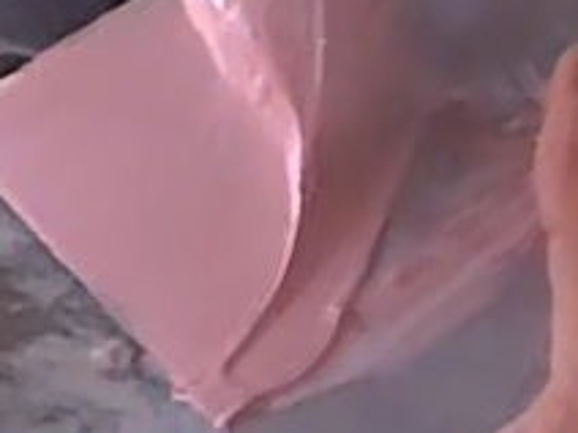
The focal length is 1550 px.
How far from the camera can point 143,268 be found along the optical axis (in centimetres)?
26.0

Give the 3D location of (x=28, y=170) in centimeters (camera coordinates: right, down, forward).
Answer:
(-4.3, -0.8, 26.4)

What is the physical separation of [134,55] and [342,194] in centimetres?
4.3

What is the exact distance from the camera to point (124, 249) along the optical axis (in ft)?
0.858

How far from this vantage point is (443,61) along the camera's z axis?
10.44 inches

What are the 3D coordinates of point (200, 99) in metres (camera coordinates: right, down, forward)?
(-0.015, -0.020, 0.265)

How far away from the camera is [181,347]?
0.254m

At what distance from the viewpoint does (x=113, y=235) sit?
26.2cm

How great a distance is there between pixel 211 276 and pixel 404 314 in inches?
1.27

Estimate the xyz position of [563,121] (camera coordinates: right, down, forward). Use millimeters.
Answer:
(43, -15, 243)

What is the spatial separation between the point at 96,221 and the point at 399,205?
5.0cm

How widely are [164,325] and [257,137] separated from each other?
34 mm

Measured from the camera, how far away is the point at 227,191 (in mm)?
262

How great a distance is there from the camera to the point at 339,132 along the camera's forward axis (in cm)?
26.1

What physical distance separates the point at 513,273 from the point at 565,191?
0.065 feet

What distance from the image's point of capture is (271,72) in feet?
0.848

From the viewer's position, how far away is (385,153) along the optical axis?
0.857ft

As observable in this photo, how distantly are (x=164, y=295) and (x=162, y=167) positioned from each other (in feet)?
0.072
